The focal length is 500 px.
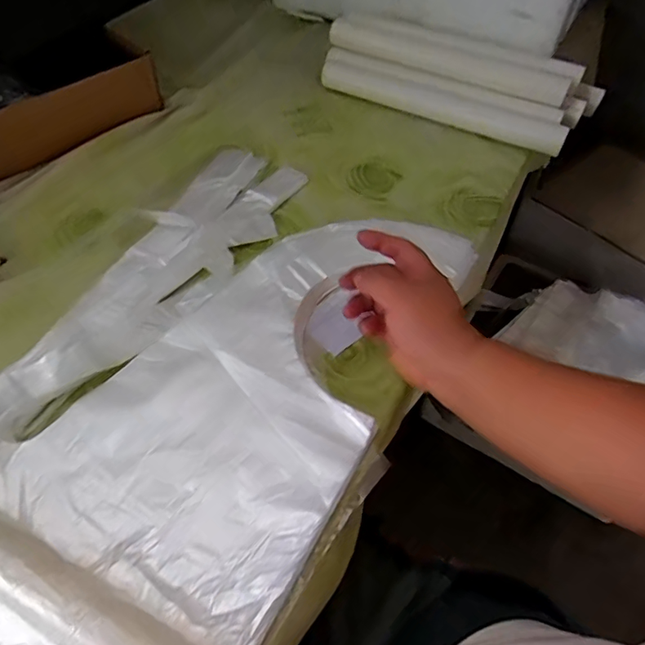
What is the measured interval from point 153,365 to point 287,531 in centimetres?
18.7

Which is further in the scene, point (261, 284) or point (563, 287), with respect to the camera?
point (563, 287)

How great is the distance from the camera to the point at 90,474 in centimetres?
38.0

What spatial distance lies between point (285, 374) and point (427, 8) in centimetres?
69.7

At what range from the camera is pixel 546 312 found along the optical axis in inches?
38.25

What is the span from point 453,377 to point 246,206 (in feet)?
1.078

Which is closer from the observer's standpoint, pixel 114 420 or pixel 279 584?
pixel 279 584

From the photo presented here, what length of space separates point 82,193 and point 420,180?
42.0 centimetres

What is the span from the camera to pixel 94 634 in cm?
29.1

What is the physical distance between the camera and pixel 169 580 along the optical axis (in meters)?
0.343

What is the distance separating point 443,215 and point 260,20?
21.90 inches

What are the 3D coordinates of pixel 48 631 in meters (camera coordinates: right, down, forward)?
(-0.161, 0.182, 0.294)

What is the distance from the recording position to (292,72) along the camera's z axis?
79.0cm

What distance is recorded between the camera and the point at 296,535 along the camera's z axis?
0.357m

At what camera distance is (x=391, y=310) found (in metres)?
0.396

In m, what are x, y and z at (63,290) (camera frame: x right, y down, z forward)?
(-0.263, -0.033, 0.507)

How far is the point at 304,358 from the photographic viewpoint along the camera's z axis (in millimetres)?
470

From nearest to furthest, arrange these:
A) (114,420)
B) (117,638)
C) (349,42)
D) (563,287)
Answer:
(117,638), (114,420), (349,42), (563,287)

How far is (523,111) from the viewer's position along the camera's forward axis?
68.6 centimetres

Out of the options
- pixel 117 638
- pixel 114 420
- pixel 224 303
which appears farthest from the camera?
pixel 224 303

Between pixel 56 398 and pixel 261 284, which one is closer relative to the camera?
pixel 56 398

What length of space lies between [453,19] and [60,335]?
0.750 meters

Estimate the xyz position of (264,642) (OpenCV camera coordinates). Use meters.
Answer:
(-0.038, 0.211, 0.329)
